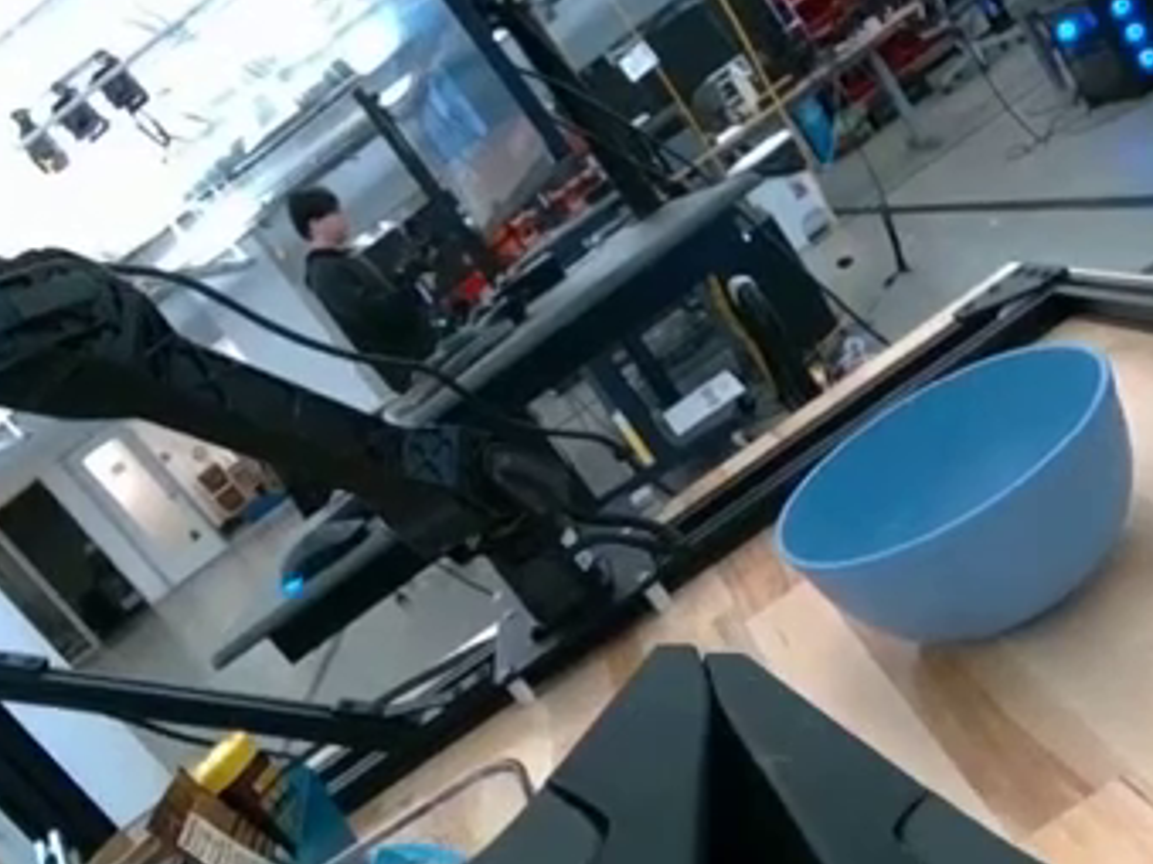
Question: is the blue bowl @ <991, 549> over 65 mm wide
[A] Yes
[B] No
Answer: [A]

